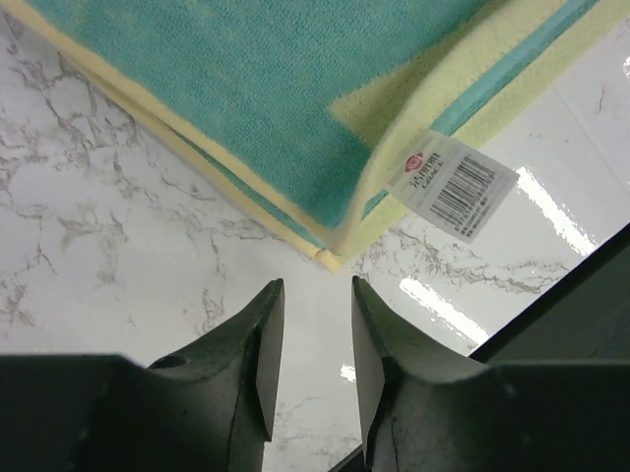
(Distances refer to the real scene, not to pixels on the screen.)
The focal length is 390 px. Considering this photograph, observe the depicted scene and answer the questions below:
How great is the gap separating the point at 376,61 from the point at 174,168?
0.097 m

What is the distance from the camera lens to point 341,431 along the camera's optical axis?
10.57 inches

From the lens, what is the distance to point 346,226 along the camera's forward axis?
179 mm

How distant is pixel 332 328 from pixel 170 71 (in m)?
0.154

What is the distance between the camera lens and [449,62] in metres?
0.148

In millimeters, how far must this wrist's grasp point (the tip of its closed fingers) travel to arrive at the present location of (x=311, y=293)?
63

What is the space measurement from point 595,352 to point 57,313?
1.093 feet

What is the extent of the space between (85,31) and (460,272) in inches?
8.09

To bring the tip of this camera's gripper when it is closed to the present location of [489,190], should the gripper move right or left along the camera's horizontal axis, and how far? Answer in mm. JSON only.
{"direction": "right", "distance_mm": 59}

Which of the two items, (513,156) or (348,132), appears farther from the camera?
(513,156)

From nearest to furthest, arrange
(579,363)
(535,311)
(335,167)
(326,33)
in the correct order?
(579,363) < (326,33) < (335,167) < (535,311)

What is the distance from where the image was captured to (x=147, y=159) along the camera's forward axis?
16.6 cm

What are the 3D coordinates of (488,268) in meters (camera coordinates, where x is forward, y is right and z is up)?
(0.222, 0.097, -0.018)

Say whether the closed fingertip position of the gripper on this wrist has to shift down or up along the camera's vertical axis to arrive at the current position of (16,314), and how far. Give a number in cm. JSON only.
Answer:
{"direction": "down", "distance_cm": 2.0}

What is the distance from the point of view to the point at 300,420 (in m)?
0.257

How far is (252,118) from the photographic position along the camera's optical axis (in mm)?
158

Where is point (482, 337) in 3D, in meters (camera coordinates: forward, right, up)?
(0.247, 0.104, -0.065)

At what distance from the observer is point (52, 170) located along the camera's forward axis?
0.162 metres

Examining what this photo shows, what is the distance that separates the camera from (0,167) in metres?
0.158

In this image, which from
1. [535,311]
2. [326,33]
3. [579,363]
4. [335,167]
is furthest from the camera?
[535,311]

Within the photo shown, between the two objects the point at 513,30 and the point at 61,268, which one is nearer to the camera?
the point at 513,30

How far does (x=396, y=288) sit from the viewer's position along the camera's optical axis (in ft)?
0.716

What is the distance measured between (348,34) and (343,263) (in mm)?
106

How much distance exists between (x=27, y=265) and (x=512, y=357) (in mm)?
285

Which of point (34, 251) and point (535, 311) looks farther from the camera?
point (535, 311)

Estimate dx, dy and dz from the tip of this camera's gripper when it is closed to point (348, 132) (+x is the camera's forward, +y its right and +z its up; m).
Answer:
(0.017, 0.014, 0.064)

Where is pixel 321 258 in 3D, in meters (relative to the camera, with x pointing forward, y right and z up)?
(0.199, 0.000, -0.011)
